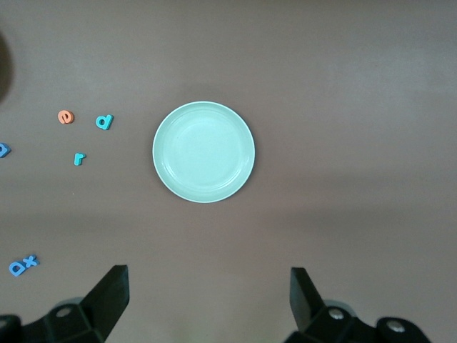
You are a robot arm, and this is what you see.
The green plate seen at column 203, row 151 lies ahead of the gripper tips, along the gripper axis, by 404 mm.
In the wrist camera view, aligning the jaws with the green plate takes a move of 40 mm to the left and 57 mm up.
